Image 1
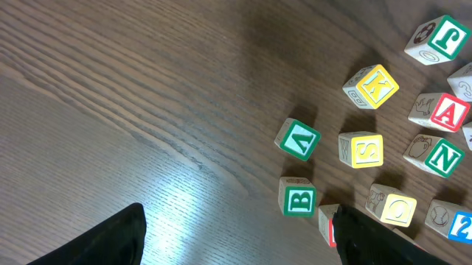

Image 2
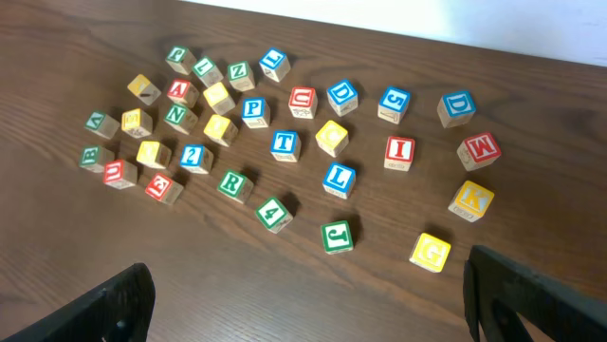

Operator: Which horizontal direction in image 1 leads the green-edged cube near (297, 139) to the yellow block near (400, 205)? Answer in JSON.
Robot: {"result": "right"}
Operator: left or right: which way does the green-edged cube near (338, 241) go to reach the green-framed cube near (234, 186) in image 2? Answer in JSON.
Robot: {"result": "left"}
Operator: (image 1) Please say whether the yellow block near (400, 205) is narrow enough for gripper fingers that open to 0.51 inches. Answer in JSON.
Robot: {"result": false}
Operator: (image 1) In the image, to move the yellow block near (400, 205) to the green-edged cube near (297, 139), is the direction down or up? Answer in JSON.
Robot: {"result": "up"}
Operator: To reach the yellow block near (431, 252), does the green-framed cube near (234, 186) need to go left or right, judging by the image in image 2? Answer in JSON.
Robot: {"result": "right"}
